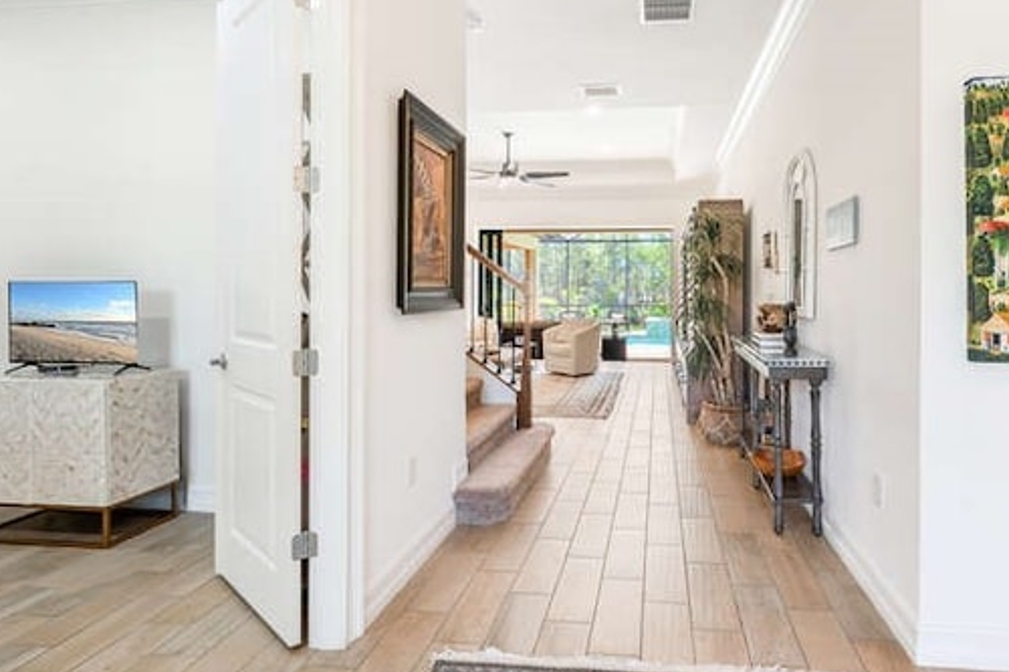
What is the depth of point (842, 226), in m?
2.957
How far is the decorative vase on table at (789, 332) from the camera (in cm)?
354.5
